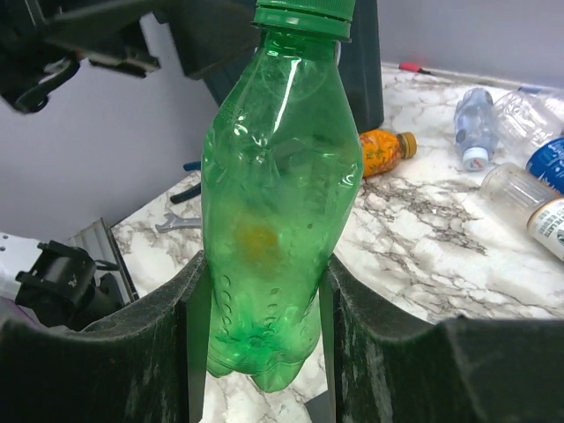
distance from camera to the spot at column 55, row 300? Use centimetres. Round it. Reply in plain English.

The distance from the camera to the spot at column 55, row 300 is 42 centimetres.

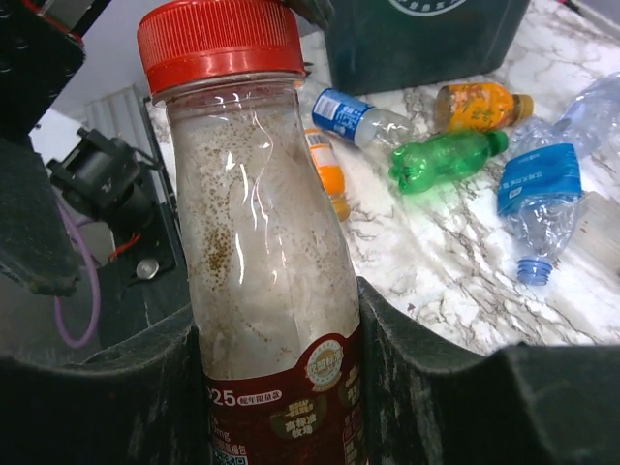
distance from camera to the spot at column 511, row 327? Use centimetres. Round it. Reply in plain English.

The distance from the camera to the spot at column 511, row 327 is 40 centimetres.

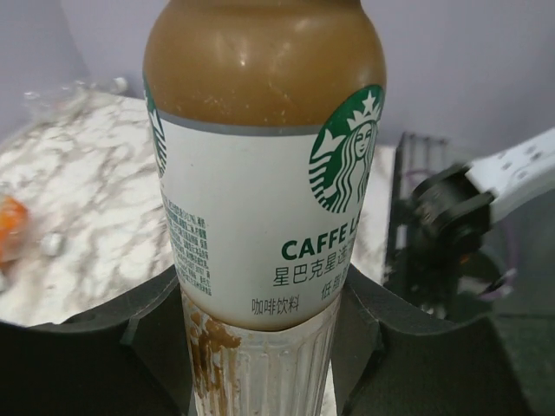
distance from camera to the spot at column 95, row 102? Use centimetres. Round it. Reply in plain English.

The distance from the camera to the spot at column 95, row 102 is 75 centimetres.

